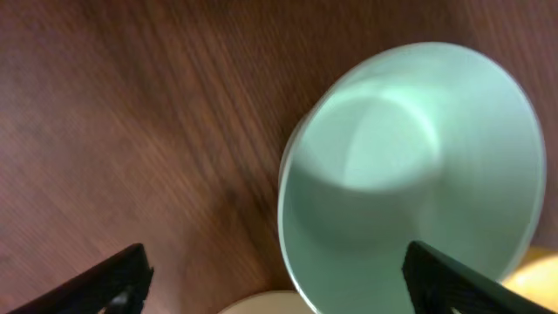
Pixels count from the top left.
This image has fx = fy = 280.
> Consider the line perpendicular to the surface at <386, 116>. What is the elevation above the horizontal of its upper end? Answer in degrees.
83
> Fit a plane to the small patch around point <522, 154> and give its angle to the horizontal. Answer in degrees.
86
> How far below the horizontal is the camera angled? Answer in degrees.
75
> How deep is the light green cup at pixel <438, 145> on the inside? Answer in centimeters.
4.7
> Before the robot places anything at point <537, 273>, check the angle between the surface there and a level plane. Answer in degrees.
6
